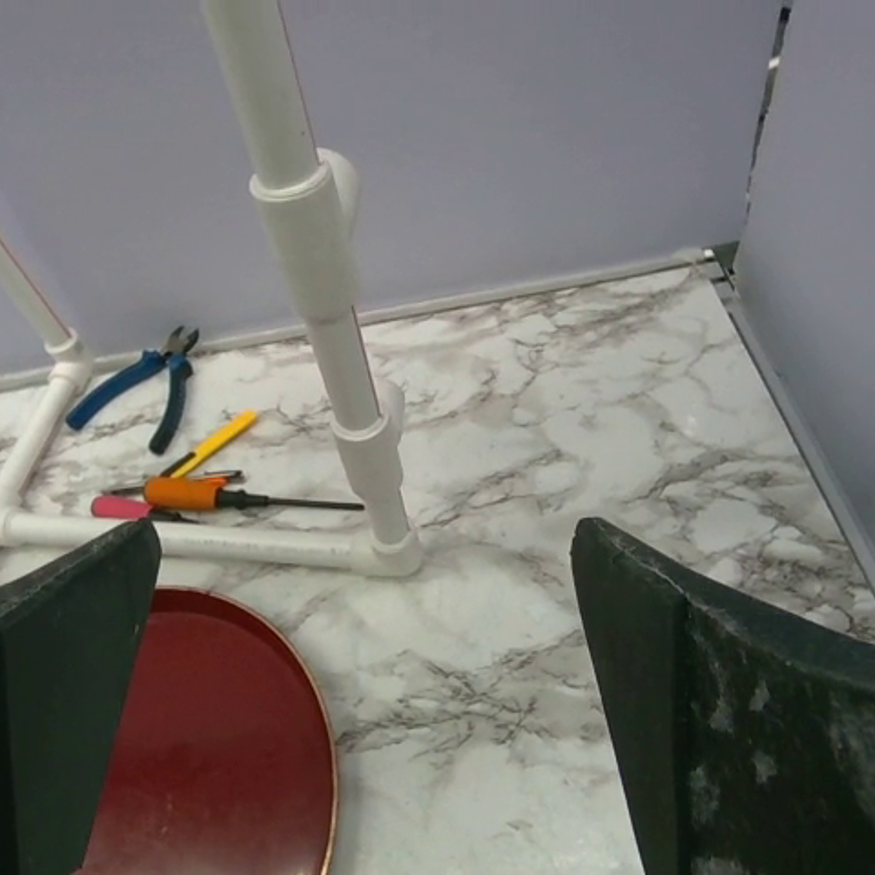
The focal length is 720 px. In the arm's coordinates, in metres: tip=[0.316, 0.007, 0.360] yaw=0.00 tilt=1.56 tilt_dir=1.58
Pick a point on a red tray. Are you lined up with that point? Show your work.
Red tray: pixel (223, 779)
Going straight down, the gripper lands at: (490, 850)
Error right in the image ≈ -0.169 m
Error up in the image ≈ 0.045 m
Image right, in the arm's axes = (cos(yaw), sin(yaw)) = (cos(0.00), sin(0.00)) = (1.000, 0.000)
Image up, in the arm's axes = (-sin(yaw), cos(yaw)) = (0.000, 1.000)
Move = error right × image right + error up × image up = -0.169 × (1.000, 0.000) + 0.045 × (0.000, 1.000) = (-0.169, 0.045) m
New position = tip + move = (0.316, 0.007) + (-0.169, 0.045) = (0.147, 0.052) m
Distance to move = √((-0.169)² + 0.045²) = 0.175 m
Lined up (within 0.02 m)? 0.175 ≥ 0.02, so no
